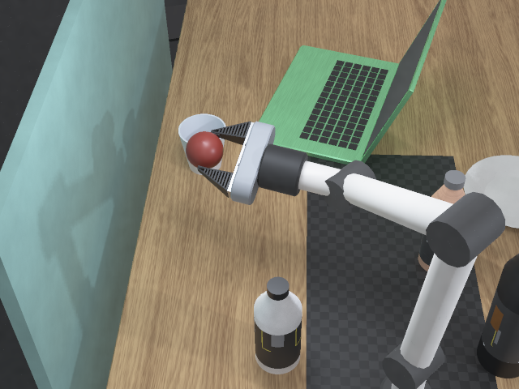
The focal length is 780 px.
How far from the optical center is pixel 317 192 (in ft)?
3.676

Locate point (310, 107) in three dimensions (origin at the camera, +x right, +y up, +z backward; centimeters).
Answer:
(10.1, 17.3, -154.2)

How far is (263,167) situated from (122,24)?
51.6cm

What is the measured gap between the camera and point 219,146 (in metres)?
1.142

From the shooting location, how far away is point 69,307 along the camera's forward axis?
1151mm

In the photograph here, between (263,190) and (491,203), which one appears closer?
(491,203)

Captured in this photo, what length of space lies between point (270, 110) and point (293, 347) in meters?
0.583

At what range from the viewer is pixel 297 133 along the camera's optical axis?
1488 millimetres

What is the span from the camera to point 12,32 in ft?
10.118

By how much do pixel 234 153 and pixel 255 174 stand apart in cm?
36.2

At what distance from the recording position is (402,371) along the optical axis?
38.87 inches

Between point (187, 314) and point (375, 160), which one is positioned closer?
point (187, 314)

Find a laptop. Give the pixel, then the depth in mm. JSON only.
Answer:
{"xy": [345, 98], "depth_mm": 1558}

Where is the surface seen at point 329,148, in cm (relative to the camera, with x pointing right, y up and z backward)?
(13.2, 8.6, -145.5)

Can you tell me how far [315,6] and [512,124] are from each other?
0.563 m

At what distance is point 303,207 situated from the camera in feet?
4.487

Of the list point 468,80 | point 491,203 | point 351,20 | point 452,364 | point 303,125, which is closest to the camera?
point 491,203

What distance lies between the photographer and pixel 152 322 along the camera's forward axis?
3.938 feet
